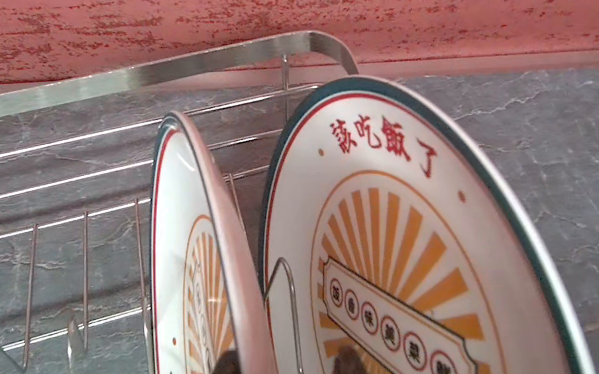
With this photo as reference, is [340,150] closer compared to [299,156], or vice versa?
[340,150]

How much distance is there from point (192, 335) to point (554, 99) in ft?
1.046

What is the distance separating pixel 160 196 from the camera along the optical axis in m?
0.190

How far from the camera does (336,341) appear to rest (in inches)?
8.19

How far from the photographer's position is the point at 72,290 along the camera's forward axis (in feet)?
0.901

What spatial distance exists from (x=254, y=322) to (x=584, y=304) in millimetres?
268

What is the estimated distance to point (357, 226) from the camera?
0.185 metres

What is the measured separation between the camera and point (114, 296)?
0.274 m

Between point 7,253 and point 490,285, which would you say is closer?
point 490,285

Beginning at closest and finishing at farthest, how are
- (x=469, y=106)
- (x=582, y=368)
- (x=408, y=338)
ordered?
(x=582, y=368) < (x=408, y=338) < (x=469, y=106)

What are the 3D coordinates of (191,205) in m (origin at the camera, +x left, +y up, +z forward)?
(0.041, -0.006, 0.169)

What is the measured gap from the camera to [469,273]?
13.4cm

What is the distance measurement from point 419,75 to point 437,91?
1.9cm

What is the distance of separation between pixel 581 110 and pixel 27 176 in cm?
41.4

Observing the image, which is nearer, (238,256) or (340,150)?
(238,256)

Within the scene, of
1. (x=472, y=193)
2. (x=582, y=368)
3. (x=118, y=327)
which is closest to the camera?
(x=582, y=368)

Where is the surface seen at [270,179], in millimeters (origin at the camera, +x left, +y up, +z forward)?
(16, 5, 228)

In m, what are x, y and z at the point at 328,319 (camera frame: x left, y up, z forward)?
(-0.013, -0.054, 0.213)

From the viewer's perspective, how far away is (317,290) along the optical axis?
220 mm

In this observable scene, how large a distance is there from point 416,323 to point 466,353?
2.1cm

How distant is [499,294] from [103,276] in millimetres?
235

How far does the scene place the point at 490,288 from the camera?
126mm

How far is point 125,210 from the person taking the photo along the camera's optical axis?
0.298 m
